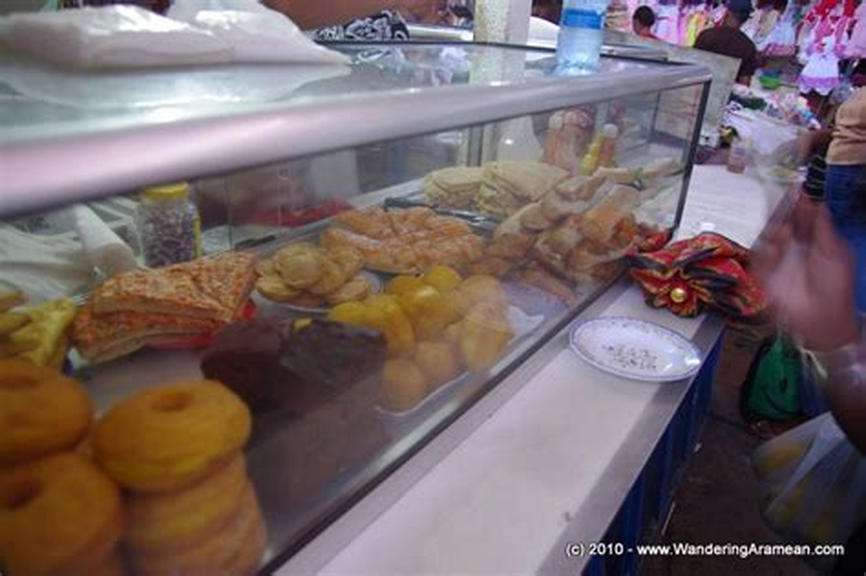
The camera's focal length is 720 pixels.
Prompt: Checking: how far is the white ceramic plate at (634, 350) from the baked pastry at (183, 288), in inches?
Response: 22.6 inches.

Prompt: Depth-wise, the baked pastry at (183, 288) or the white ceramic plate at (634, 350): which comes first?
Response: The baked pastry.

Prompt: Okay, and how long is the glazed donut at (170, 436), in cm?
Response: 11.2 centimeters.

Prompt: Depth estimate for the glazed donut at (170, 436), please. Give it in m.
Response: 0.504 meters.

